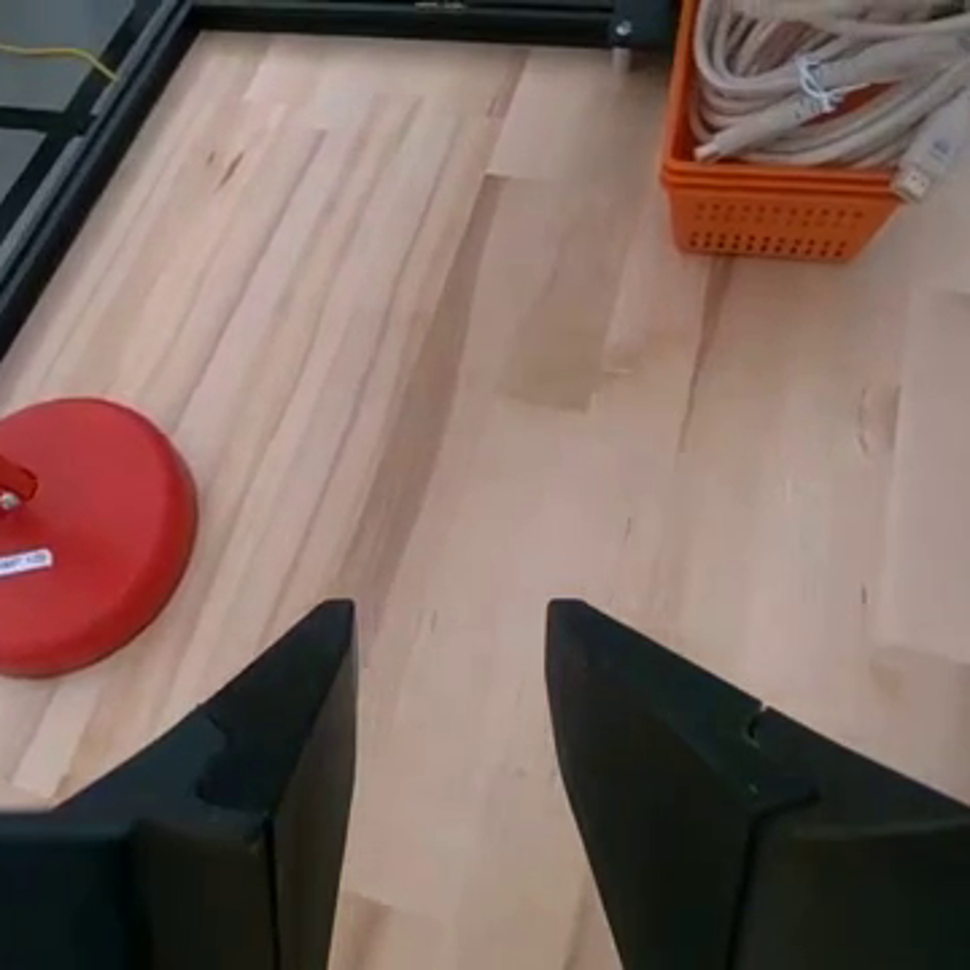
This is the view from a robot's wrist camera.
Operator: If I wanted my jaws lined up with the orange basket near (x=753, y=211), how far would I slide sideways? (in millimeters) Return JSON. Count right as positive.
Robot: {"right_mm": 170}
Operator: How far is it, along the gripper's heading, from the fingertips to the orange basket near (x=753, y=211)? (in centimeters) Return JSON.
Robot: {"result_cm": 34.6}
